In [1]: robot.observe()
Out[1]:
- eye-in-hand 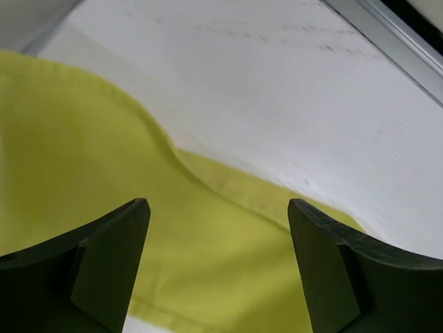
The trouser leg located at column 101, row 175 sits 26cm from the camera.
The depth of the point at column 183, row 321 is 26cm.
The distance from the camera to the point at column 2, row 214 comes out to 25cm.
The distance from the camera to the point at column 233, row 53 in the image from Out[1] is 27cm.
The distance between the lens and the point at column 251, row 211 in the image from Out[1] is 26cm.
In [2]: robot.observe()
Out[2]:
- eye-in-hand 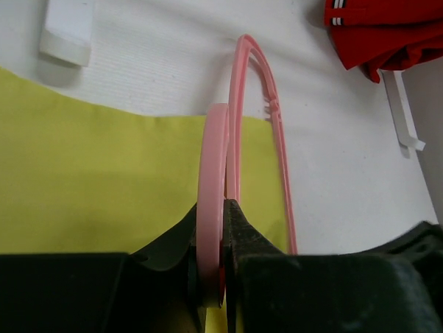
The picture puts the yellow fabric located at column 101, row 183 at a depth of 19cm.
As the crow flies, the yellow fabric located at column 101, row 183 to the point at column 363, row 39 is 42cm.
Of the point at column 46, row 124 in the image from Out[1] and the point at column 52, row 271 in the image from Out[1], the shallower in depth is the point at column 52, row 271 in the image from Out[1].
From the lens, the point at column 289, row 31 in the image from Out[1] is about 28cm away.
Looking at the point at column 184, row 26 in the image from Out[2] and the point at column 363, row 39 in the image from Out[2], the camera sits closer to the point at column 184, row 26 in the image from Out[2].
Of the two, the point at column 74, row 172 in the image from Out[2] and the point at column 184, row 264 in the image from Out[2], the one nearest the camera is the point at column 184, row 264 in the image from Out[2].
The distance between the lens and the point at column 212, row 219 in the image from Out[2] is 9cm.
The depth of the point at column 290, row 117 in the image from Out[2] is 34cm.
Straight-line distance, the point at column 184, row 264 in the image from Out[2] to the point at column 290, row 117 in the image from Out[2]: 30cm.
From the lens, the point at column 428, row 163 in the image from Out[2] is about 54cm away.
